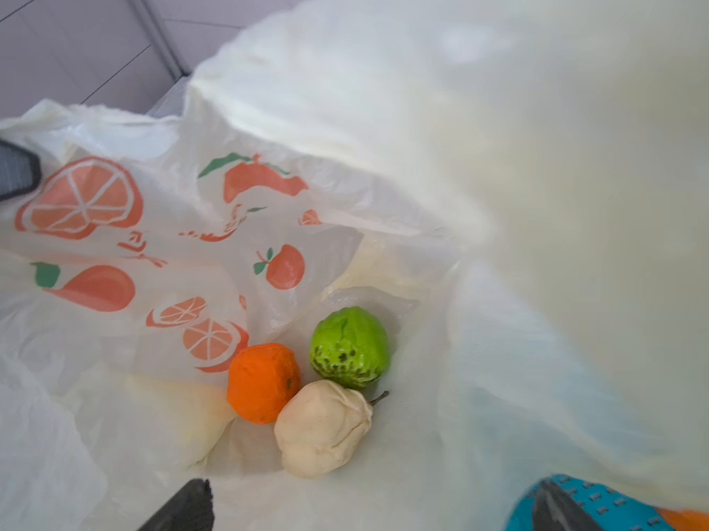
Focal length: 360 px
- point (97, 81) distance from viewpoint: 67.3 cm.
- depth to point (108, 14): 66.3 cm.
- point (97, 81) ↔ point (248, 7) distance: 29.8 cm.
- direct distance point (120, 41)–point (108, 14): 3.7 cm.
